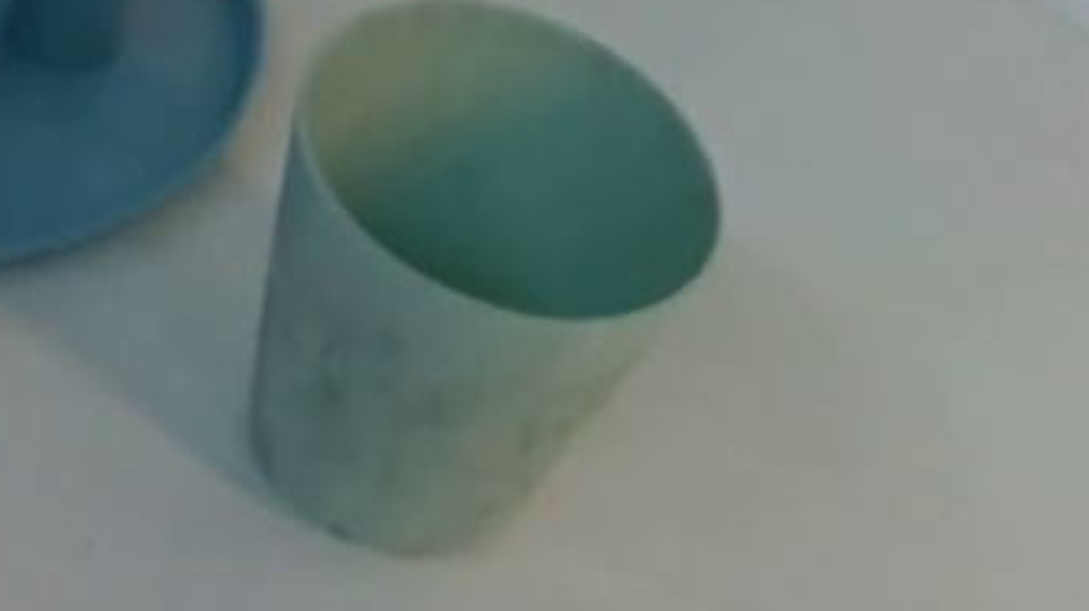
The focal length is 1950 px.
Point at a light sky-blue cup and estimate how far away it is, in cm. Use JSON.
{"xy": [502, 202], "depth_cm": 39.1}
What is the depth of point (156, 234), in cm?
41.9
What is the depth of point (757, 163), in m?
0.513
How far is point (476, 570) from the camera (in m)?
0.391
